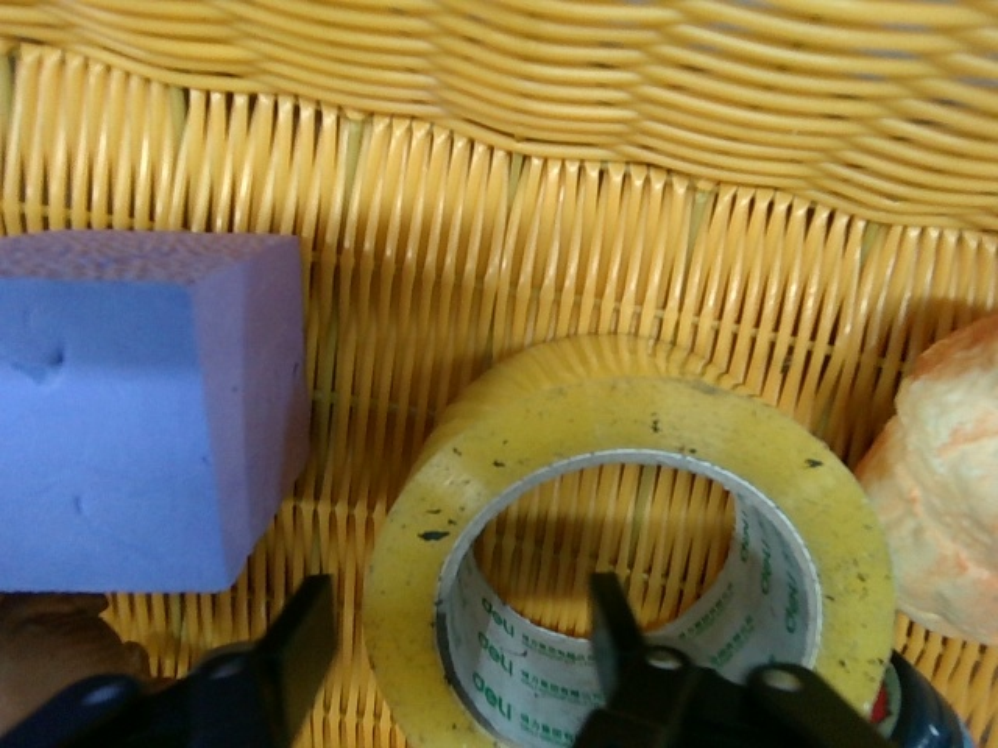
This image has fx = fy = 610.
To keep a tool well away from the tape, on which side of the pale tan bread-like toy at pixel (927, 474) should it wait, left or right in the image?
Answer:
Right
From the wrist camera's view, if the gripper slides left, is it moving away from or toward the pale tan bread-like toy?
Answer:
Away from
In a selfie-style mirrored version of this photo, is the basket at pixel (750, 183) on the right side?
Answer:
No
